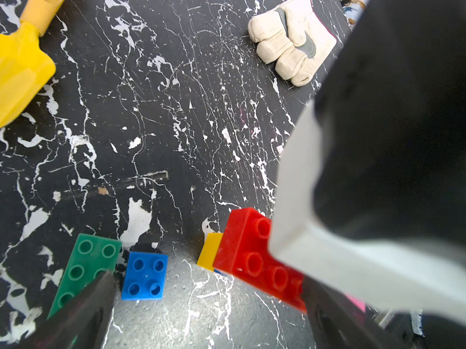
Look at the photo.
Distance from the fingertips to the small blue brick at [145, 277]: 0.08m.
The gap from the gripper tips to the green brick at [94, 255] is around 0.10m.
